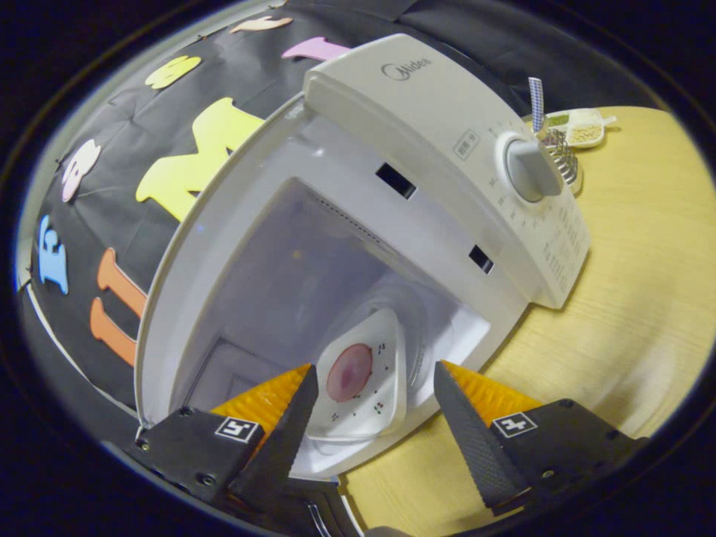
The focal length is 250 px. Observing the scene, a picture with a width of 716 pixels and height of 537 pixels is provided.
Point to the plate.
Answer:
(362, 388)

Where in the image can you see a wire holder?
[561, 153]

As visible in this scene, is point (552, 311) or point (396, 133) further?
point (552, 311)

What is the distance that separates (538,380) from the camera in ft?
0.434

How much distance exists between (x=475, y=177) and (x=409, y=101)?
0.051 m

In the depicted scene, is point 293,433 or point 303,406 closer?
point 293,433

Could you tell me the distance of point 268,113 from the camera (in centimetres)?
42.1

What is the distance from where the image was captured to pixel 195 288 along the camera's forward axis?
3.83 inches

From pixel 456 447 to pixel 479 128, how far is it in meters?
0.252

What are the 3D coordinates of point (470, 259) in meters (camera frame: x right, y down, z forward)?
(0.076, -0.007, 0.149)

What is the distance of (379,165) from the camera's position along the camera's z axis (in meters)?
0.118

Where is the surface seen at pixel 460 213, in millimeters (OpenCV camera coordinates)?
(60, -37, 128)

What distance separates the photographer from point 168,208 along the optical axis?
1.321 feet

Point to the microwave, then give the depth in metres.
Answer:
[437, 111], 0.083 metres

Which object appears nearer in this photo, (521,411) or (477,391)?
(521,411)

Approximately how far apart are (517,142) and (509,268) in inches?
3.92

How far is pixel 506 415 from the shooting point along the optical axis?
6.7 centimetres

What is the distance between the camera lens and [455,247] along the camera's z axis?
14.4 cm

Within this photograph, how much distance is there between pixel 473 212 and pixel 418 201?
0.106 feet

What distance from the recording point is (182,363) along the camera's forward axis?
4.18 inches
